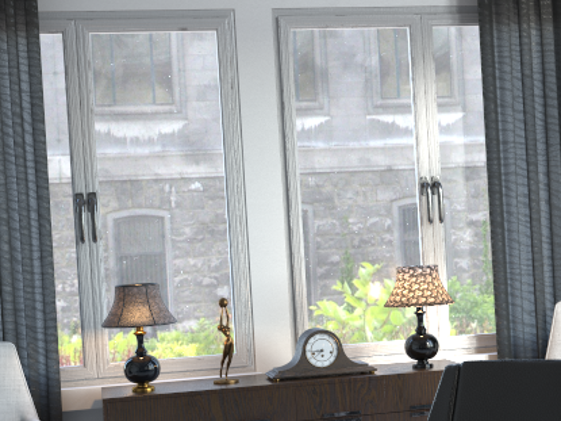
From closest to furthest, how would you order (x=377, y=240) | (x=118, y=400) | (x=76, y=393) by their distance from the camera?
1. (x=118, y=400)
2. (x=76, y=393)
3. (x=377, y=240)

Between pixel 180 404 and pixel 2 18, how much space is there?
1630 millimetres

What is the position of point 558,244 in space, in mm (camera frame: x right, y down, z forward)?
(1174, 142, 4987)

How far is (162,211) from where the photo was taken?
4883 millimetres

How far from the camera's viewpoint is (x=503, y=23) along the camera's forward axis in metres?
4.96

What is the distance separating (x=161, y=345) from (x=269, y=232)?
2.09ft

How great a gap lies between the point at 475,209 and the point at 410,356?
2.66ft

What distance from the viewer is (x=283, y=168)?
495 centimetres

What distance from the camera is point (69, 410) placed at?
4.71 m

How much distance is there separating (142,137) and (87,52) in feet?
1.30

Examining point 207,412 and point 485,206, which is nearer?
point 207,412

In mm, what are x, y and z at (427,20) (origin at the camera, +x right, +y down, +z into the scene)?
(623, -796, 5060)

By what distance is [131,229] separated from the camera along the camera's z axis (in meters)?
4.86

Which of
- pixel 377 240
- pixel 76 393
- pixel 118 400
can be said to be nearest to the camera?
pixel 118 400

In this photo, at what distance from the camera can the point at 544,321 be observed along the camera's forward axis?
195 inches

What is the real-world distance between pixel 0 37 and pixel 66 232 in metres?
0.79

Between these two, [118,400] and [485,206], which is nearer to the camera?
[118,400]

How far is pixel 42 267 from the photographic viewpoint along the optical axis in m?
4.65

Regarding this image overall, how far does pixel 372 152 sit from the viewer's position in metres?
5.03

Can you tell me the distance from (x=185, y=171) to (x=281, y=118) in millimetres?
450

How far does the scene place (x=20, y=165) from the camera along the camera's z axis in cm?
465

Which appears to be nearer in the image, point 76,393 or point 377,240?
point 76,393

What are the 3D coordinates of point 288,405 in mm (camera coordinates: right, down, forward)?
(31, 721, 4414)
